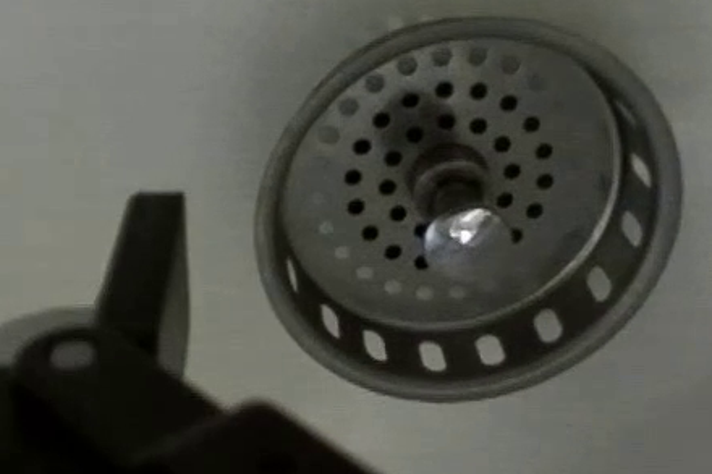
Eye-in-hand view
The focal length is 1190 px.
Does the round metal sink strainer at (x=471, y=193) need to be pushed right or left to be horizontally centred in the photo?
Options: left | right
left
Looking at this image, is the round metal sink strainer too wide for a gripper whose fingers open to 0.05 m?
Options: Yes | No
Yes
